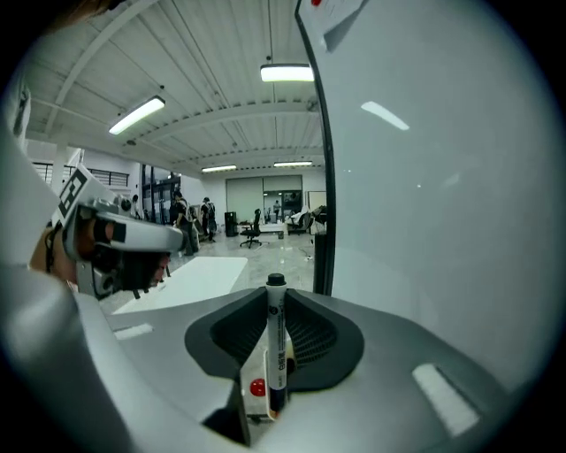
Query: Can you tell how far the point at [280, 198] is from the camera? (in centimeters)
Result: The depth is 422.5 cm.
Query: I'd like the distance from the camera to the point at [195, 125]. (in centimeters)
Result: Around 165.7 cm.
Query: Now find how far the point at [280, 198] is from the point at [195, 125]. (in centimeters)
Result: Around 301.2 cm.
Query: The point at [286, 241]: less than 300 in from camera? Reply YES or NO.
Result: YES
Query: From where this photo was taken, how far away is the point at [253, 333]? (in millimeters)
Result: Roughly 78 mm from the viewpoint.
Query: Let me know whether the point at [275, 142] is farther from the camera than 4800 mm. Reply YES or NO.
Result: NO
